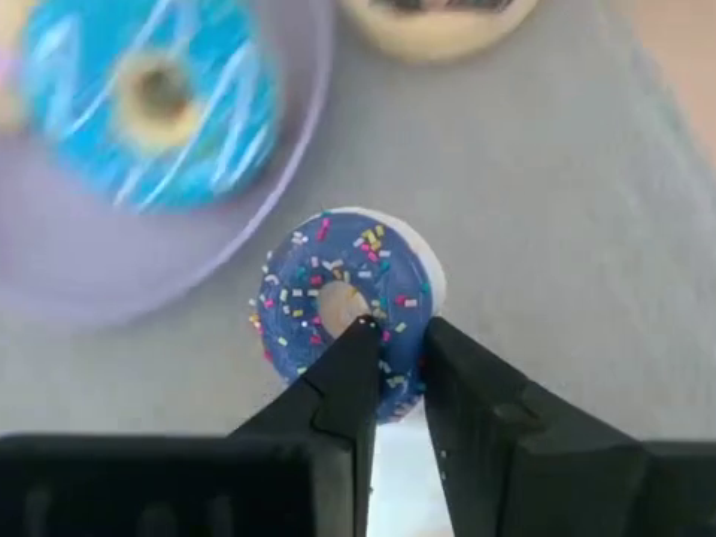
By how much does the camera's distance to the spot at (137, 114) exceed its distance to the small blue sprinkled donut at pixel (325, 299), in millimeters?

53 millimeters

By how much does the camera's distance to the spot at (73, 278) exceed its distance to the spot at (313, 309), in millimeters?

96 millimeters

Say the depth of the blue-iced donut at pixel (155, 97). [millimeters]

163 millimeters

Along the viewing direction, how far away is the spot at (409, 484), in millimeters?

158 millimeters

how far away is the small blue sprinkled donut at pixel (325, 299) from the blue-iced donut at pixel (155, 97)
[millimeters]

105 millimeters

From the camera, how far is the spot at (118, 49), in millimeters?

146 millimeters

